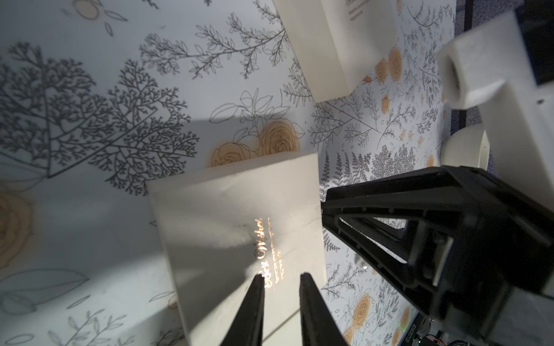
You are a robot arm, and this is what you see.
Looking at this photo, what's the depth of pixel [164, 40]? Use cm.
9.9 cm

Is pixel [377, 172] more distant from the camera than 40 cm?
no

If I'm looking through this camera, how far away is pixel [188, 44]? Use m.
0.106 m

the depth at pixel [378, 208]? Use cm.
11.9 cm

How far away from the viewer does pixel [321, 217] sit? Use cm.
14.0 cm

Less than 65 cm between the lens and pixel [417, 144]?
yes

